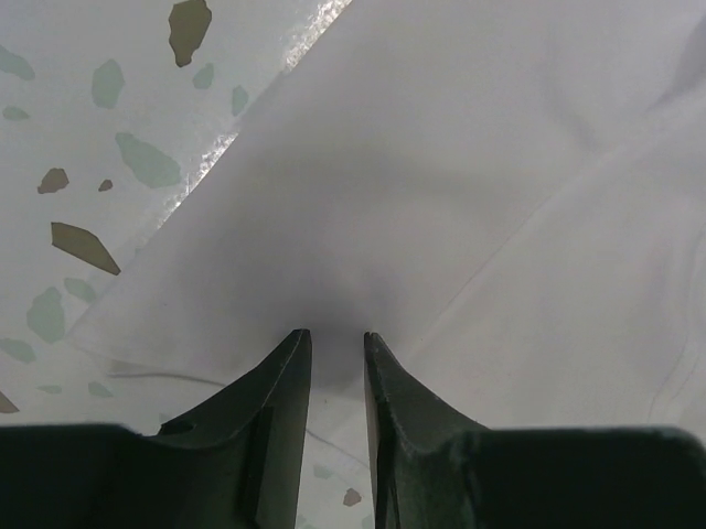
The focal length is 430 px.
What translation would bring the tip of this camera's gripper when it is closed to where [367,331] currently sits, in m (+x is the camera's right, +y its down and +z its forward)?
(0.011, 0.000, 0.017)

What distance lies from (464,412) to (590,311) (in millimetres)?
67

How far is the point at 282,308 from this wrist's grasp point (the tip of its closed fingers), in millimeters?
24

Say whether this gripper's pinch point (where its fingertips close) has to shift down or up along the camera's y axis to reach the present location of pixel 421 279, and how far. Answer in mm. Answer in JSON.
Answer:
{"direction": "up", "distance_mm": 20}

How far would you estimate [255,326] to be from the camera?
160mm

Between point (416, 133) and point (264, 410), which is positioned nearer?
point (264, 410)

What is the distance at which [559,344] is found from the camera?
0.18 meters

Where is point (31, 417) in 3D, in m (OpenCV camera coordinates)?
(-0.129, 0.058, 0.166)

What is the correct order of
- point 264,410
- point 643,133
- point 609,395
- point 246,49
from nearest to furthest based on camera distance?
point 264,410, point 246,49, point 643,133, point 609,395

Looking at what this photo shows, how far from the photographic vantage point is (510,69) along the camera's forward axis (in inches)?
5.29

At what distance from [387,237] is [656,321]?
120 mm

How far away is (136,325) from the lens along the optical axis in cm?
15.6

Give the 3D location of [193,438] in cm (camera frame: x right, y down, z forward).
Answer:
(-2.4, 2.5, 6.2)

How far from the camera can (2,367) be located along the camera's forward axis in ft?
0.52

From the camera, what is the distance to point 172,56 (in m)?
0.12

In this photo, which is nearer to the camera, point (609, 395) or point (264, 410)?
point (264, 410)

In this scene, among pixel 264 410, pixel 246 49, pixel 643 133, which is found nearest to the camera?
pixel 264 410

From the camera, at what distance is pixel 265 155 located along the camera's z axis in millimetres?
138

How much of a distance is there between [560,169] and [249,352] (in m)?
0.13

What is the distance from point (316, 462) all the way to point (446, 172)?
0.440ft

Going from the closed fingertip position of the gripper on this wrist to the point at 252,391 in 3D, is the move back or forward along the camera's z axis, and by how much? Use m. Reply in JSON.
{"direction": "back", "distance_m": 0.058}

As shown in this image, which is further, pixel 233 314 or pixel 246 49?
pixel 233 314

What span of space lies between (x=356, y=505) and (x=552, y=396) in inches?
4.04

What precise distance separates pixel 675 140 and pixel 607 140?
0.03 meters

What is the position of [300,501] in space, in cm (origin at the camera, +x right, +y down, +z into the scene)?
(-2.7, 10.8, 19.6)

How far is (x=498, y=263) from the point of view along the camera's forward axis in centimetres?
15.9

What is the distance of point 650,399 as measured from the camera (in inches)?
7.56
